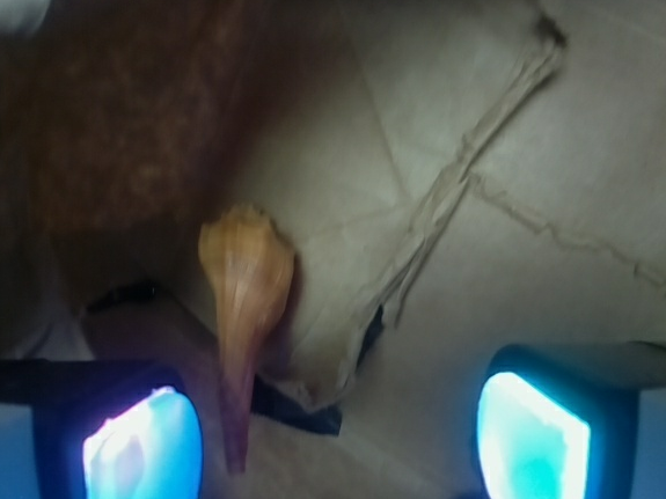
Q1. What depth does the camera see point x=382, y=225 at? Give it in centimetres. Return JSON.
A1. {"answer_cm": 12.3}

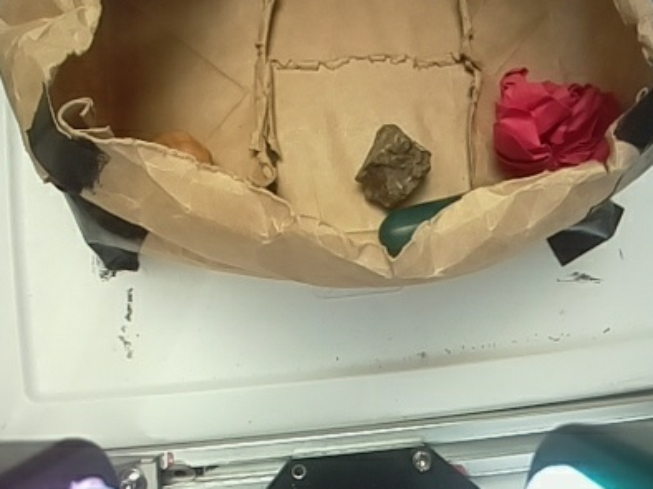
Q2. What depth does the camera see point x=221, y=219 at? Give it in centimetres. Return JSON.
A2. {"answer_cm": 16.0}

